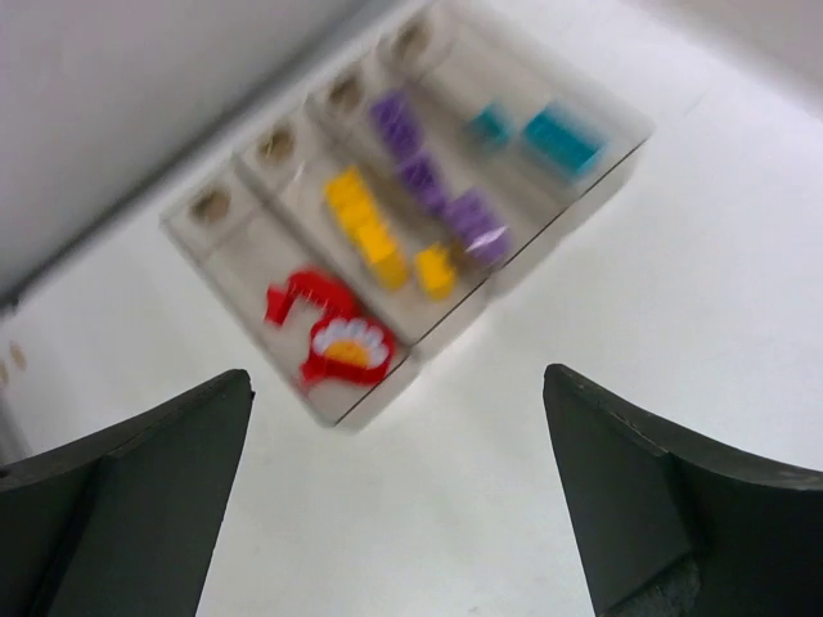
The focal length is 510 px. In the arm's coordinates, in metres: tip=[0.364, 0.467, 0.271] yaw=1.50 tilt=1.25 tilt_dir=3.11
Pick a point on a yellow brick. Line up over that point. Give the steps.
Yellow brick: at (435, 270)
Going straight down, the gripper lands at: (455, 457)
Gap right in the image ~ -0.007 m
Gap up in the image ~ 0.135 m
Image right, in the arm's axes = (cos(yaw), sin(yaw)) = (cos(1.50), sin(1.50)) = (0.071, 0.997)
Image up, in the arm's axes = (-sin(yaw), cos(yaw)) = (-0.997, 0.071)
Move = gap right * image right + gap up * image up = -0.007 * (0.071, 0.997) + 0.135 * (-0.997, 0.071) = (-0.135, 0.003) m
Target = tip + move = (0.364, 0.467) + (-0.135, 0.003) = (0.229, 0.470) m
Distance to move = sqrt((-0.135)**2 + 0.003**2) = 0.135 m
Lined up already (within 0.02 m)? 0.135 >= 0.02, so no
